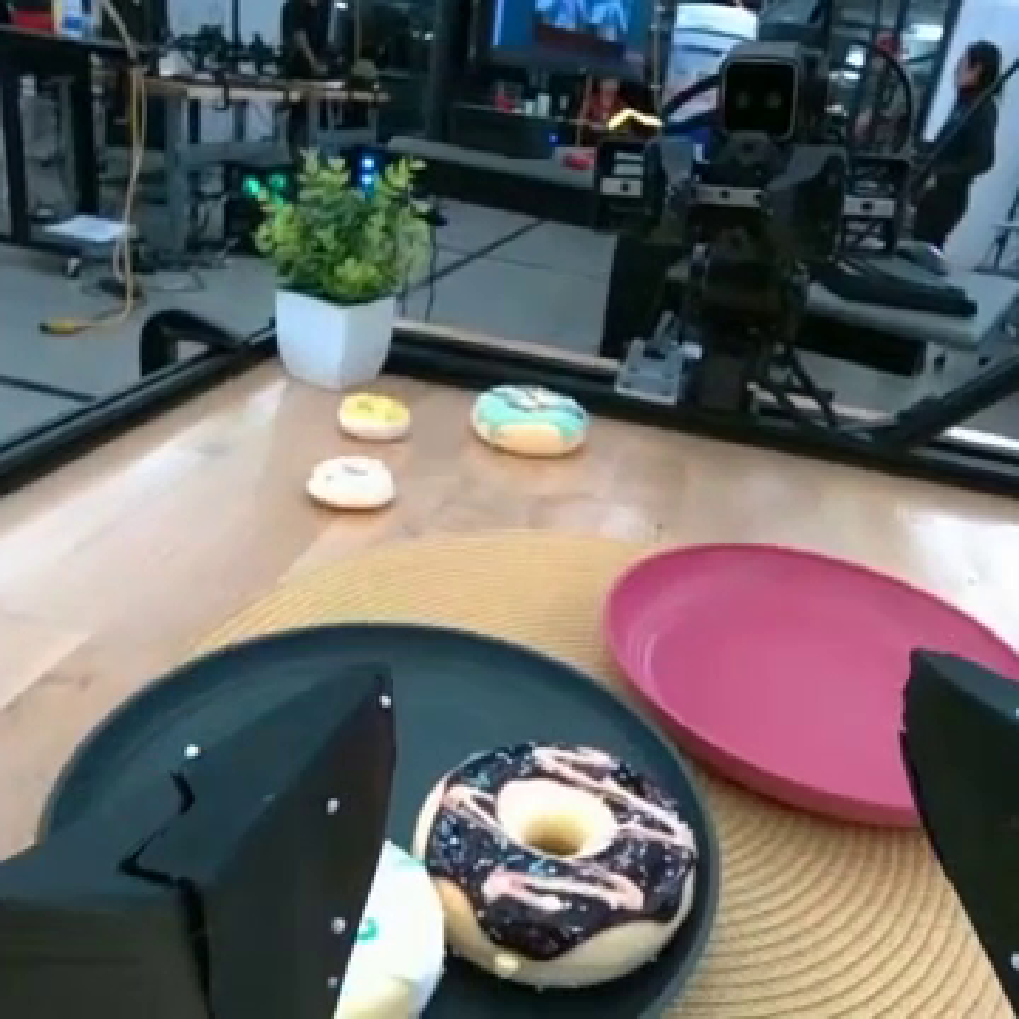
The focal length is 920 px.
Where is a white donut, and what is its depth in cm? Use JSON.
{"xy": [352, 482], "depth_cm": 52.5}
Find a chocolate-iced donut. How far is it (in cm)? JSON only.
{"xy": [559, 850], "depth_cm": 27.1}
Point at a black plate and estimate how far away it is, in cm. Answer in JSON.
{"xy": [488, 694], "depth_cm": 35.5}
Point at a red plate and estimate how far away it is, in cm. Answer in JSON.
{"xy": [765, 635], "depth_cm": 44.4}
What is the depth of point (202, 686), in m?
0.32
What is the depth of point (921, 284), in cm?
103.3
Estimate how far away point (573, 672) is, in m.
0.36
